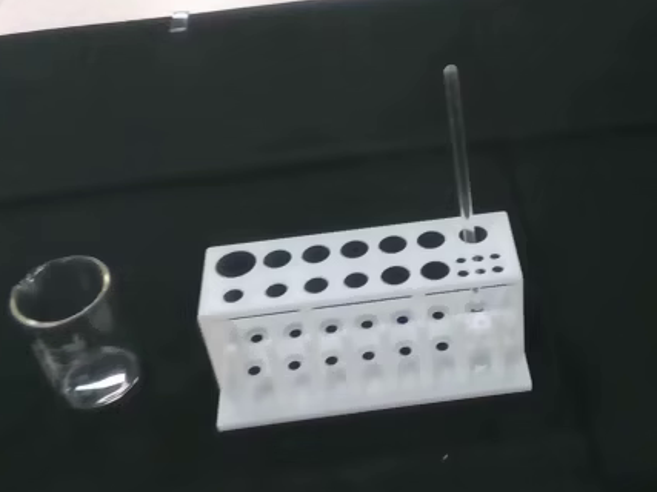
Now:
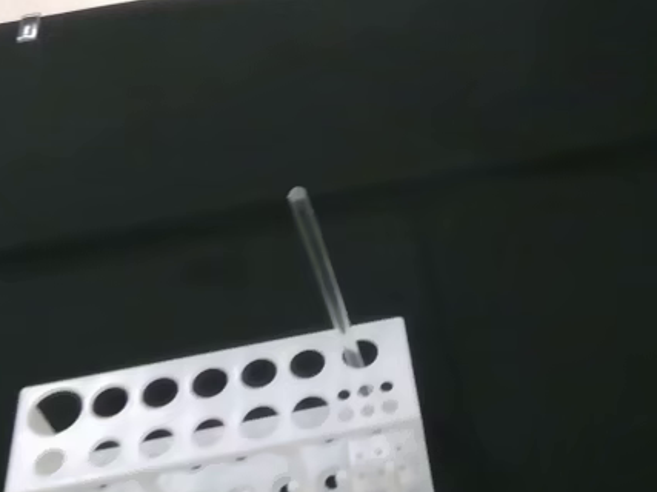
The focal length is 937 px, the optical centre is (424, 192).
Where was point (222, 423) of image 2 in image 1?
[365, 275]
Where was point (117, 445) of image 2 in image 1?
[284, 286]
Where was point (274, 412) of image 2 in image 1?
[406, 270]
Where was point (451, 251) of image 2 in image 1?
[538, 192]
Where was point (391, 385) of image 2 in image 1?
[498, 255]
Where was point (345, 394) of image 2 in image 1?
[462, 260]
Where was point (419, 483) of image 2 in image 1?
[515, 347]
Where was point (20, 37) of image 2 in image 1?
[173, 28]
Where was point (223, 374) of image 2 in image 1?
[365, 244]
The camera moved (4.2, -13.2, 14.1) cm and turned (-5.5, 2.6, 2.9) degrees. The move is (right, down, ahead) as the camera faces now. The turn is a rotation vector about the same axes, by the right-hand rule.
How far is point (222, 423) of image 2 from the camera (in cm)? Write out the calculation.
Match in image 1: (365, 275)
Lens distortion: small
With the camera's turn undone = (365, 275) rotated by (5.5, -2.6, -2.9) degrees = (324, 189)
Disparity in y = 189 - 423 = -234 px
Pixels from centre = 189 - 192 = -3 px
Depth = (focal length * move down - pixels from centre * move ahead) / disparity = (937 * (-13.2) - (-3) * 14.1) / (-234) = (-12368.4 - (-42.3)) / (-234) = -12326.1 / (-234) = 52.7 cm
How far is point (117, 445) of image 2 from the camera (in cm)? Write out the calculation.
Match in image 1: (284, 286)
Lens distortion: small
With the camera's turn undone = (284, 286) rotated by (5.5, -2.6, -2.9) degrees = (244, 204)
Disparity in y = 204 - 445 = -241 px
Pixels from centre = 204 - 192 = 12 px
Depth = (focal length * move down - pixels from centre * move ahead) / disparity = (937 * (-13.2) - 12 * 14.1) / (-241) = (-12368.4 - 169.2) / (-241) = -12537.6 / (-241) = 52.0 cm
